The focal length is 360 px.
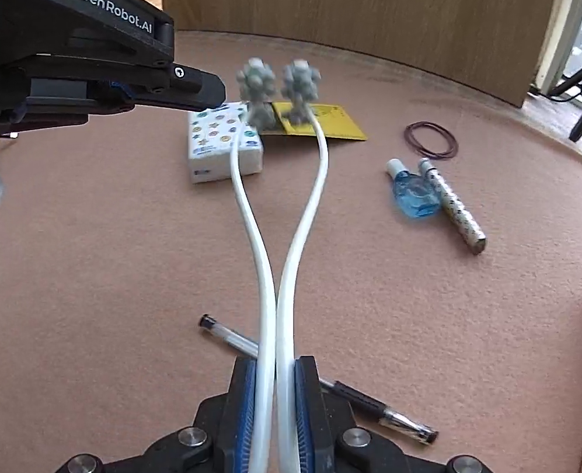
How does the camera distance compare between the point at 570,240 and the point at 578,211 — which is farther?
the point at 578,211

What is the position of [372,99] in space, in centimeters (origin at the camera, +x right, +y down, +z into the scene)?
(8.4, -14.3, 34.8)

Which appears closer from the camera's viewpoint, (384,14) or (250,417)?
(250,417)

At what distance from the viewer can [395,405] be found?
0.172 meters

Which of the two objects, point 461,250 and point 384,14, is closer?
point 461,250

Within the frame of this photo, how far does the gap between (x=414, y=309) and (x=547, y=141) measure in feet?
0.958

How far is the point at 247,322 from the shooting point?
202 millimetres

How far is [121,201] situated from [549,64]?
0.567 metres

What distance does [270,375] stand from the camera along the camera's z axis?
4.32 inches

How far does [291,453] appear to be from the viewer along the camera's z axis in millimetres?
90

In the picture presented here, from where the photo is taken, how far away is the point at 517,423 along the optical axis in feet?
0.527

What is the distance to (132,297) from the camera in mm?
211

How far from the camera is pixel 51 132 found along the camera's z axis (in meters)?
0.332

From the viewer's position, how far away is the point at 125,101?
0.142 m

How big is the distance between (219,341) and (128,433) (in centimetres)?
7.6

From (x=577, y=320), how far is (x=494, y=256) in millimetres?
86

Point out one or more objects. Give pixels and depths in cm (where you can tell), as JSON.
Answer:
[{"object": "bench", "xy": [97, 278], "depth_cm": 21.9}, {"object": "pen", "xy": [359, 400]}, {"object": "white two-armed roller massager", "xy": [267, 327], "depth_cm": 12.4}, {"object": "dotted tube", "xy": [456, 208], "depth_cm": 23.2}, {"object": "tissue pack", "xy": [223, 144]}, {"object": "blue bottle", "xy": [415, 191], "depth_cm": 24.8}]

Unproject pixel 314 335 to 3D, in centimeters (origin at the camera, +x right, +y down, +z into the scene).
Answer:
(1.3, 5.6, 19.8)
